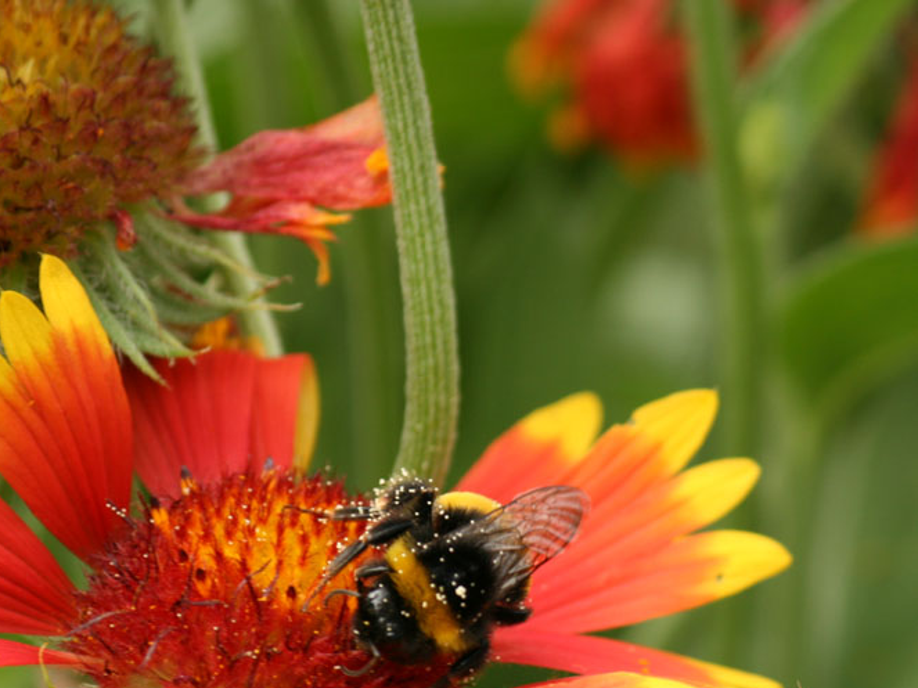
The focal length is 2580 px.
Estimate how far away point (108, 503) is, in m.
0.18
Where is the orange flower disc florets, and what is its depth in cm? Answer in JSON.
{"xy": [241, 612], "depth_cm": 17.8}
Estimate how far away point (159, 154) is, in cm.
18.2
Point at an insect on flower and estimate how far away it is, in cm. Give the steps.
Pixel: (449, 566)
Endpoints: (357, 608), (587, 505)
Apparent size = sqrt((587 - 357)^2 + (608 - 505)^2) = 252 px
Actual size ≈ 1.7 cm
Depth = focal length * actual size / apparent size = 2580 * 1.7 / 252 = 17.4 cm
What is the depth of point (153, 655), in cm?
17.4
